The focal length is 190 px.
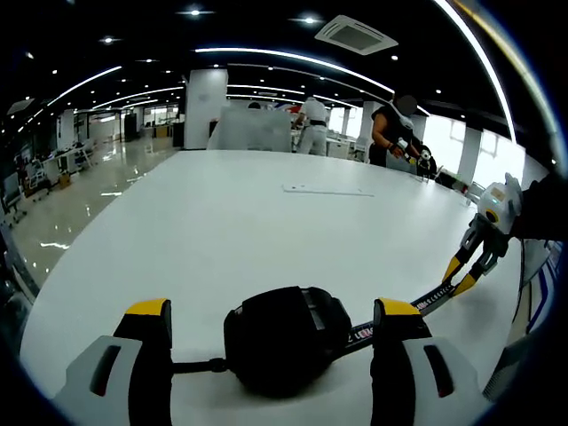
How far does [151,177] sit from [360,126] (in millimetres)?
6454

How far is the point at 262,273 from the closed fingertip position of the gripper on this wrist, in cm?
12.0

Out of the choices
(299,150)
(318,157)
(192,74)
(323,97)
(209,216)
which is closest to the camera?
(209,216)

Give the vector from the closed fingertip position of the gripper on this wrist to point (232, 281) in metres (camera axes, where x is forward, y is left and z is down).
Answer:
(0.098, 0.061, 0.022)

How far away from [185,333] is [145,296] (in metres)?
0.074

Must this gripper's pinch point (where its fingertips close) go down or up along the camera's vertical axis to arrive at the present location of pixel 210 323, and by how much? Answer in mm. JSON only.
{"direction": "down", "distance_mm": 50}

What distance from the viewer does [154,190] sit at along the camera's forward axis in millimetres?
425

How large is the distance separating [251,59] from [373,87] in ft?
11.787

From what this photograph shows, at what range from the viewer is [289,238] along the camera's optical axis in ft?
1.011

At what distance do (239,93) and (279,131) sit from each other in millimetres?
5381

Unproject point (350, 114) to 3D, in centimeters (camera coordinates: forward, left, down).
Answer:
(515.1, -229.6, -328.9)

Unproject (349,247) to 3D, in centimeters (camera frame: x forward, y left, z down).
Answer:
(30.0, -11.8, 5.3)

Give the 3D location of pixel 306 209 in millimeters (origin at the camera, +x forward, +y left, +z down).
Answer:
(409, -60, -14)

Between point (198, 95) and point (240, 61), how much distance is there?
1.452 metres

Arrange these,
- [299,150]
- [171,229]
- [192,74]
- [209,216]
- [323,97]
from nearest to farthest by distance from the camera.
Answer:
[171,229], [209,216], [299,150], [192,74], [323,97]

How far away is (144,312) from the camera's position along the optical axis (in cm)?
6.7

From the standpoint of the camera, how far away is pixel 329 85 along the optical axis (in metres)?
5.004

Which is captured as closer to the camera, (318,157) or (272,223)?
(272,223)

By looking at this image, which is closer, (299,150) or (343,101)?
(299,150)

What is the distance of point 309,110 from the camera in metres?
2.563

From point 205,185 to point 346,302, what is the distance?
0.442 m

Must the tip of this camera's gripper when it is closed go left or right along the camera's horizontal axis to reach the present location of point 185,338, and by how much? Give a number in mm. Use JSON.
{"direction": "left", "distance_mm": 95}

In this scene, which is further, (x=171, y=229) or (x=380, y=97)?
(x=380, y=97)

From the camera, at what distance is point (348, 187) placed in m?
0.595

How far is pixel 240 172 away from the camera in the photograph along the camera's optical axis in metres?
0.609

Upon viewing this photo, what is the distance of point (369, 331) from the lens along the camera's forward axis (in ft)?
0.485

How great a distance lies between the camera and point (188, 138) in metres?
4.346
